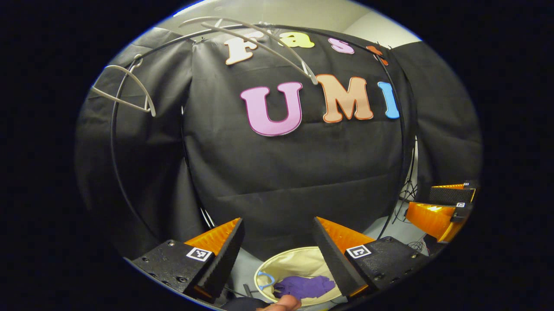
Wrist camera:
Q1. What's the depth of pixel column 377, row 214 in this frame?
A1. Roughly 75.7 cm.

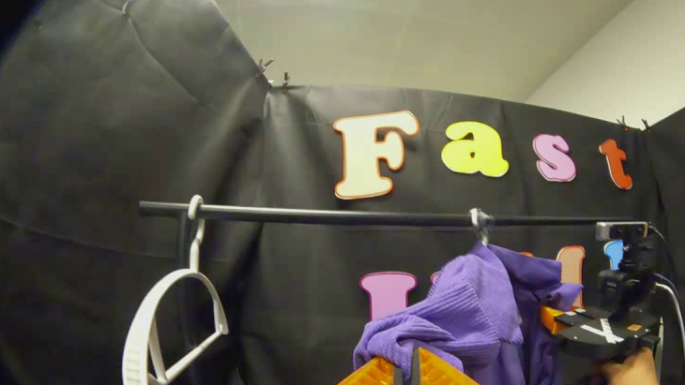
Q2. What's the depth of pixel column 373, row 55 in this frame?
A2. Roughly 213.0 cm.

